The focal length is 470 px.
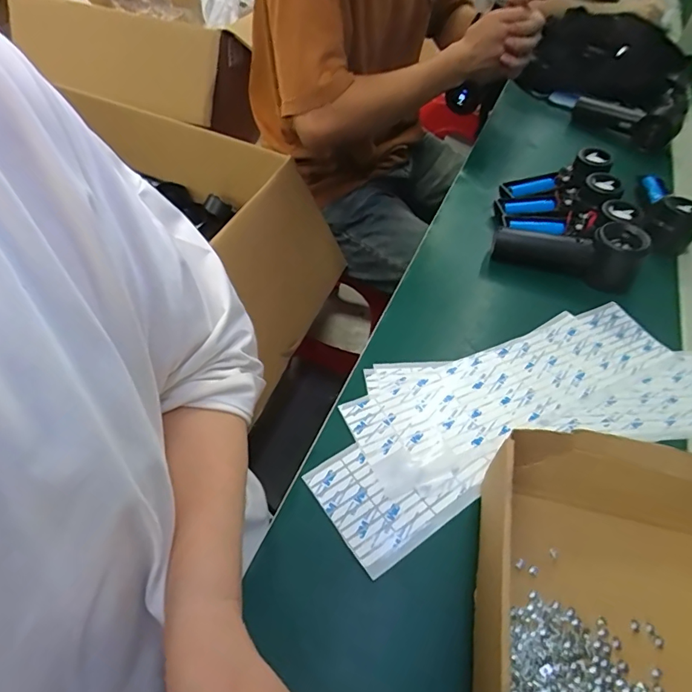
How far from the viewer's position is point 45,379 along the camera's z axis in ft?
0.665

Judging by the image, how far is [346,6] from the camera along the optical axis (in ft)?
2.132

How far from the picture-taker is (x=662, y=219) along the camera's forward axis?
1.953 ft

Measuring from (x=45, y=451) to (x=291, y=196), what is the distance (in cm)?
68.4

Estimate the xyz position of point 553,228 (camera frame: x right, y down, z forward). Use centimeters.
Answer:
(25.6, -14.5, 58.3)

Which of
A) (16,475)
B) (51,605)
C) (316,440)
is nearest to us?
(16,475)

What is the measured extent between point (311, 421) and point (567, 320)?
35.17 inches

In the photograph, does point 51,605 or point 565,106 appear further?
point 565,106

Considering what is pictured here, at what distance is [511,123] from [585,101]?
0.432 feet

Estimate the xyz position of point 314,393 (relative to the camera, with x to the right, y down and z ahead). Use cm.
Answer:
(-8.8, 13.1, 130.4)

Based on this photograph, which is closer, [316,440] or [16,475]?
[16,475]

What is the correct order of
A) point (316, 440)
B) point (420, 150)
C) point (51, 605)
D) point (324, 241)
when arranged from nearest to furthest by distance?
point (51, 605), point (316, 440), point (324, 241), point (420, 150)

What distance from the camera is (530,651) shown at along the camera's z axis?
306 mm

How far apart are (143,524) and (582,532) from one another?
31.2 cm

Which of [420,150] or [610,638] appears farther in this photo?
[420,150]

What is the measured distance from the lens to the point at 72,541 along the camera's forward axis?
0.697 ft

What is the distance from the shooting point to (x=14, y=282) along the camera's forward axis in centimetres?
19.6

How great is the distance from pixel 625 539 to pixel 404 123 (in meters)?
0.820

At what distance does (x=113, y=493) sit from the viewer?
224mm

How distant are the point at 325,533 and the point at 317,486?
37mm

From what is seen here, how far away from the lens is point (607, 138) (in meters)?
0.830

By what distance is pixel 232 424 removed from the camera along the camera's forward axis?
1.134ft

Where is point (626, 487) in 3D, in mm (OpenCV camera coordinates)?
(217, 110, 367)
